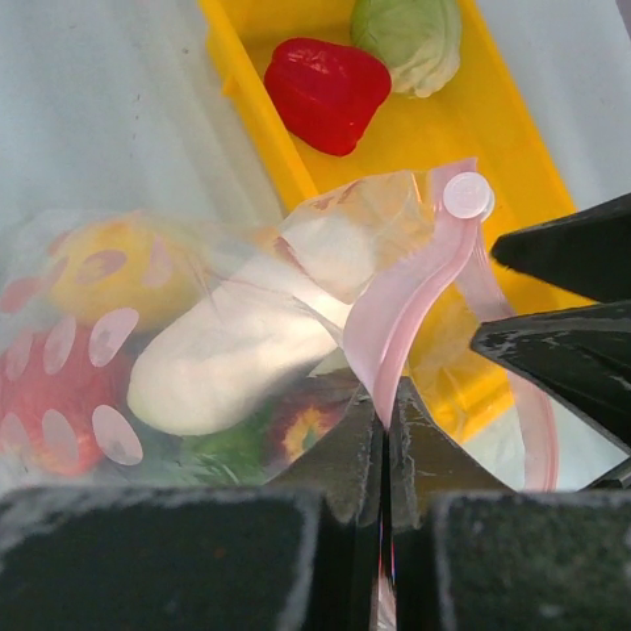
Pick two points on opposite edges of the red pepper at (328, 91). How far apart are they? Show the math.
Real span ≈ 8.4 cm
Edge pixels: (272, 56), (369, 118)
Span in pixels = √((369 − 272)² + (118 − 56)²) = 115 px
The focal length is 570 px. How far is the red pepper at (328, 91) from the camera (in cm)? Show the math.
Depth = focal length × real span ÷ span in pixels = 570 × 8.4 ÷ 115 = 41.6 cm
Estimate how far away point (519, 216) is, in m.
0.544
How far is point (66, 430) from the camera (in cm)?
27.6
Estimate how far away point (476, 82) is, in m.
0.517
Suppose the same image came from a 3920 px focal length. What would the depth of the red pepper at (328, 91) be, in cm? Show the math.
Depth = focal length × real span ÷ span in pixels = 3920 × 8.4 ÷ 115 = 286.3 cm
